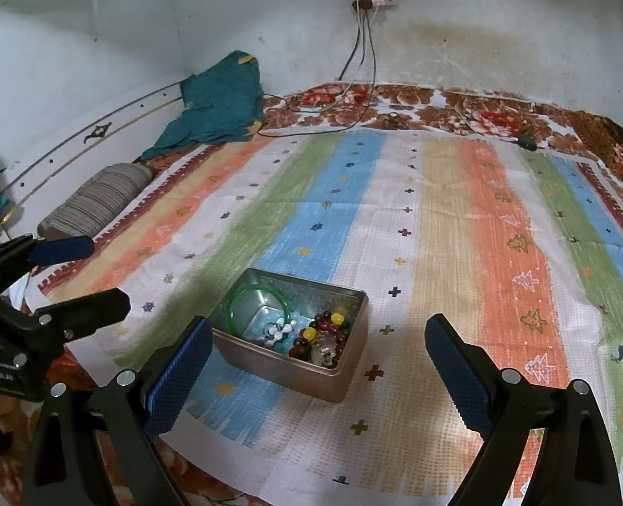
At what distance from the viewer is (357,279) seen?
1.175 feet

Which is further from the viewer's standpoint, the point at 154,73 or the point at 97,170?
the point at 154,73

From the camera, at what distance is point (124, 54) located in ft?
2.544

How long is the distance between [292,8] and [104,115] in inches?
33.89

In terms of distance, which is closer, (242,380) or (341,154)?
(242,380)

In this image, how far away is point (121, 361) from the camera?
0.287 m

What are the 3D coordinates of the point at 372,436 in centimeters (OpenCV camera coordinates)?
(5.0, 16.0, 20.1)

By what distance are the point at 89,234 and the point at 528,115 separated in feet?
4.524

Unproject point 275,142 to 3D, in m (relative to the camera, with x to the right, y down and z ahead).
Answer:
(-0.108, -0.322, 0.774)

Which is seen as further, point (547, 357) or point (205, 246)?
point (205, 246)

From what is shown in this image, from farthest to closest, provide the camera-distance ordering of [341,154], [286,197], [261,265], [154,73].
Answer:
[154,73] → [341,154] → [286,197] → [261,265]

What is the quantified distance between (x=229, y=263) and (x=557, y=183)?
0.714 metres

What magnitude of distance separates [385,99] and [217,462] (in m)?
1.079

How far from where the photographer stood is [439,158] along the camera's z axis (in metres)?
0.578

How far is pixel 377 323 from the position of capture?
30.2 cm

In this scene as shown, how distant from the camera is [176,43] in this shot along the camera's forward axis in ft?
3.260

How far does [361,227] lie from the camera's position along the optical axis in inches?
16.90

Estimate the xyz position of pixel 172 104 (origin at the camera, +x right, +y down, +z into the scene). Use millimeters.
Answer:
(-666, -691, 1074)

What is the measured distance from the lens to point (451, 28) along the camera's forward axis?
0.656 metres

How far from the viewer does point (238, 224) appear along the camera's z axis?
0.490 m

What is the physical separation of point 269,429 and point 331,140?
0.702m

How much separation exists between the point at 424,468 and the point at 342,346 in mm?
149

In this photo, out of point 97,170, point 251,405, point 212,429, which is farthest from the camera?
point 97,170
